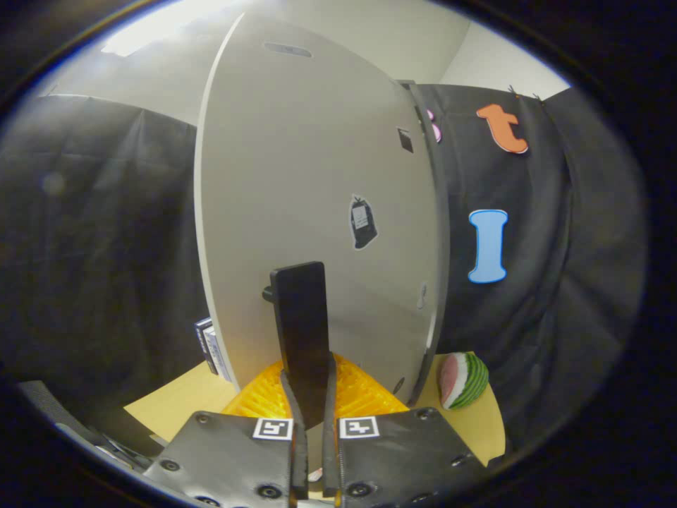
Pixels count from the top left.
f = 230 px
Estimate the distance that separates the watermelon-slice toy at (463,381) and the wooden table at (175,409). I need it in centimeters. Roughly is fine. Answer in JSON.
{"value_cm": 88}
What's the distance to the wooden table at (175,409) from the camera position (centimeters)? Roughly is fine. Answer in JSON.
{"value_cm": 42}
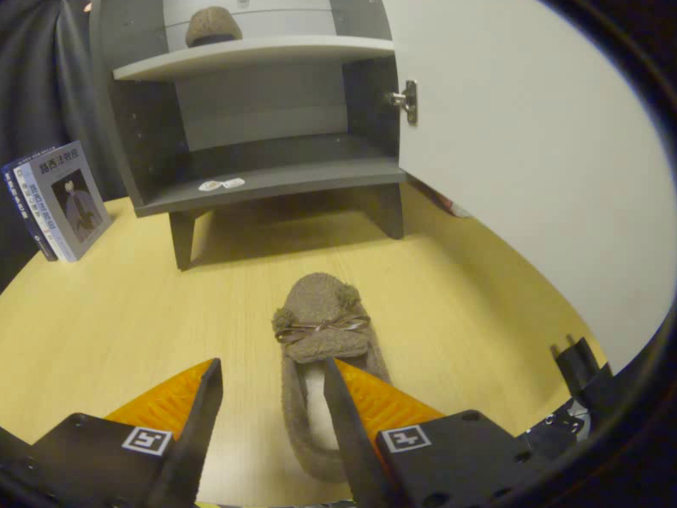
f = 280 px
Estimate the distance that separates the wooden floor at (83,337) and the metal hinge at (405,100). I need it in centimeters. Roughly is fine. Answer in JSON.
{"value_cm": 52}
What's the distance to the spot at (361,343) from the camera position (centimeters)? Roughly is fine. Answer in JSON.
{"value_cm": 21}
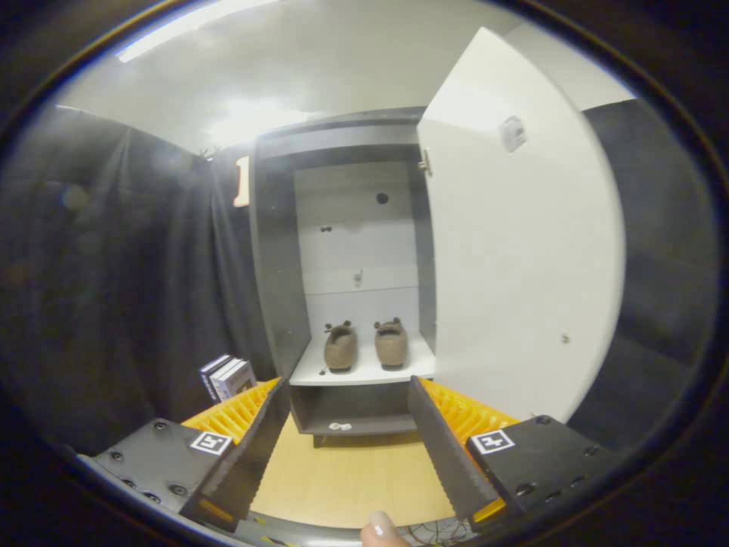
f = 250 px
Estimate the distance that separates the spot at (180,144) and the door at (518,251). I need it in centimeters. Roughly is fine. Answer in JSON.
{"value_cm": 127}
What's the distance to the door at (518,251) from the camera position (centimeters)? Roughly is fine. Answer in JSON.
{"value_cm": 22}
